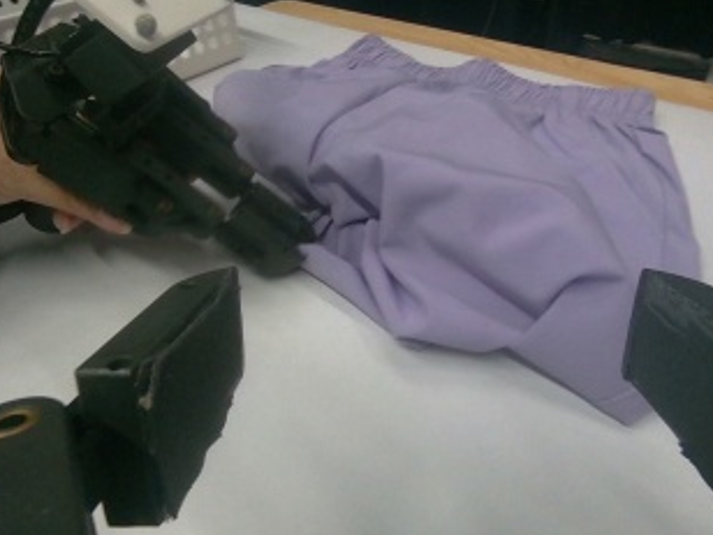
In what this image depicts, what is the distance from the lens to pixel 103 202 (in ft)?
0.749

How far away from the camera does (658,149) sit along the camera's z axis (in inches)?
12.14

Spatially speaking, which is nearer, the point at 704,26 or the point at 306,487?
the point at 306,487

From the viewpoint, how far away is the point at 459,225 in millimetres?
209

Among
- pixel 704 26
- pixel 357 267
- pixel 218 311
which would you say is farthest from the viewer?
pixel 704 26

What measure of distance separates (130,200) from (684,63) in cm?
213.0

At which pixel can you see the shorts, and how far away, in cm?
(496,214), 20.5 cm

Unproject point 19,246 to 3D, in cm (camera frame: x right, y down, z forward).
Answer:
(-19.5, -1.2, 30.0)

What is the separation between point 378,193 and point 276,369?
0.299ft

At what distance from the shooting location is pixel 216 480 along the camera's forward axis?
18.4 centimetres

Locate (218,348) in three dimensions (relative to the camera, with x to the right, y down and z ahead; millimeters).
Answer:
(-22, 13, 83)

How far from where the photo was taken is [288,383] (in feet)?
0.694

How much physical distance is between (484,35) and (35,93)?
1539mm

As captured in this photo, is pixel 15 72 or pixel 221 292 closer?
pixel 221 292

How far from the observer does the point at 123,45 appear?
8.08 inches

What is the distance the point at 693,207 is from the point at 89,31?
30.3 centimetres

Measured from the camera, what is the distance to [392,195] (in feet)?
0.723

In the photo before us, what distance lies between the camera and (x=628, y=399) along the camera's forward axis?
0.601 ft
